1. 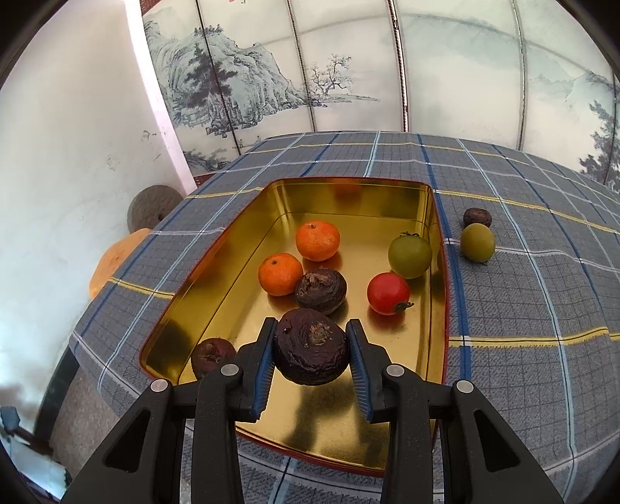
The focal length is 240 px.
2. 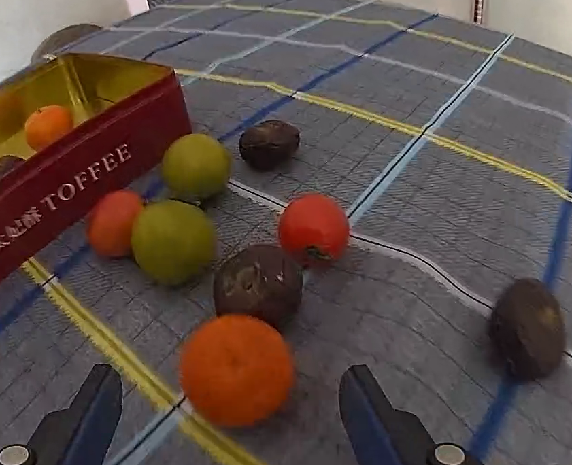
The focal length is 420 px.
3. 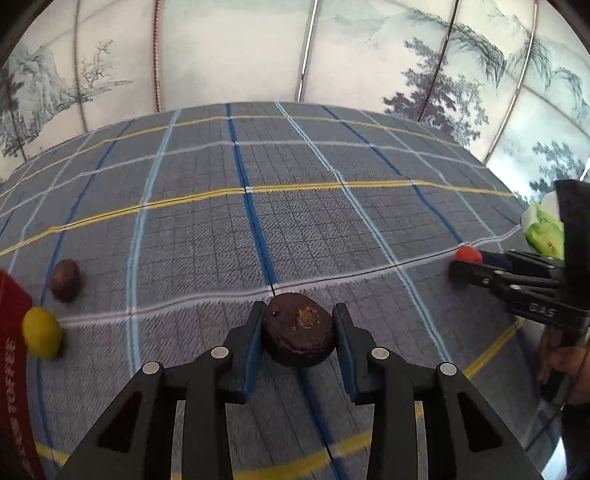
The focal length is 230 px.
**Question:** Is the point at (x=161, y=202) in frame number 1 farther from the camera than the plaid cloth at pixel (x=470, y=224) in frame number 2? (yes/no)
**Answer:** yes

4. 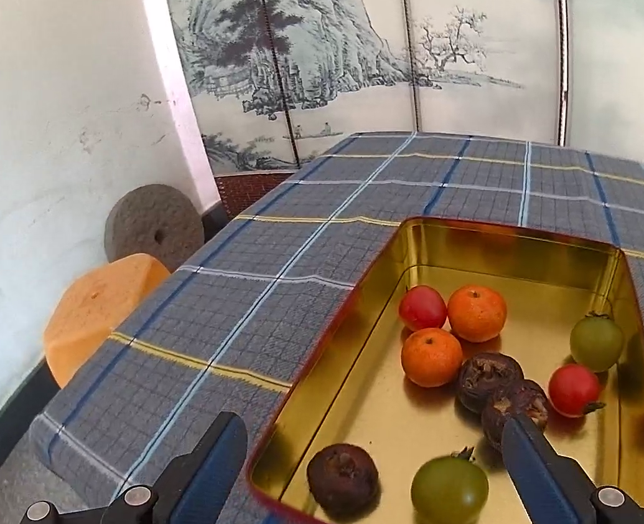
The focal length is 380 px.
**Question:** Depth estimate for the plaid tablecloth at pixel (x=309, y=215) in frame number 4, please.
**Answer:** 45.1 cm

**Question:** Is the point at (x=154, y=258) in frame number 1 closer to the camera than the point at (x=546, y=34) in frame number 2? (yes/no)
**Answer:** yes

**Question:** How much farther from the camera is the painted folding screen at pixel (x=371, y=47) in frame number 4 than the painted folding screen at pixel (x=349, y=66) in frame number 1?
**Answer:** 37.9 cm

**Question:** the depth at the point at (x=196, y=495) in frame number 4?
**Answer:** 7.4 cm

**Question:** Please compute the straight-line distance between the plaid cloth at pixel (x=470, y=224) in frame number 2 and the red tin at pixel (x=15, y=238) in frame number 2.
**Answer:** 23.9 cm

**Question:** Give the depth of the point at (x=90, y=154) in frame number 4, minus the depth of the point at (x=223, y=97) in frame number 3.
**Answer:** 62.2 cm

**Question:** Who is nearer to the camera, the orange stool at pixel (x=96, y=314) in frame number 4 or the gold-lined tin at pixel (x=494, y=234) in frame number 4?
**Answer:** the gold-lined tin

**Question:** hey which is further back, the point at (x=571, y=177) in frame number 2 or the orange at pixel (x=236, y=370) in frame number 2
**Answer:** the point at (x=571, y=177) in frame number 2

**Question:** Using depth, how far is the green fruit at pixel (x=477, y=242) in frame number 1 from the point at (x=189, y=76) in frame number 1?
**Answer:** 157.3 cm

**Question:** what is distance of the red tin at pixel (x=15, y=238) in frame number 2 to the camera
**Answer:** 19.1 cm

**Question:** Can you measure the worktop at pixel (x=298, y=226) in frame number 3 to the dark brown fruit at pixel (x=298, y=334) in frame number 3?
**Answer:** 11.5 cm

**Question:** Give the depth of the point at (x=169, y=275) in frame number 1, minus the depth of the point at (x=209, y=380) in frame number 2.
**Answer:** 13.2 cm

